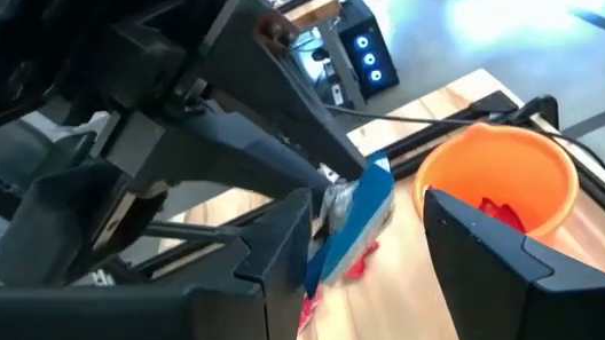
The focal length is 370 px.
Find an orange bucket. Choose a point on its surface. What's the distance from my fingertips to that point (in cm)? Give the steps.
Where the fingertips would meet: pixel (379, 209), depth ≈ 10.9 cm
Orange bucket: pixel (501, 164), depth ≈ 47.2 cm
Forward = object depth - fingertip depth = 47.2 - 10.9 = 36.3 cm
Right of the fingertips ≈ 19.0 cm
Down from the fingertips ≈ 0.4 cm
Total distance = √(forward² + right² + down²) = √(36.3² + 19.0² + 0.4²) = 41.0 cm
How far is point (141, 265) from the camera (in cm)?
69.2
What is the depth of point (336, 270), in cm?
10.2
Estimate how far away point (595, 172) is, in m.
0.495
